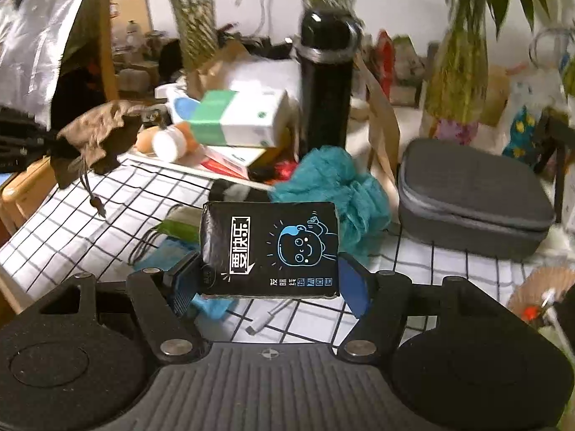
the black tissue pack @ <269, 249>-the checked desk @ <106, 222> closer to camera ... the black tissue pack
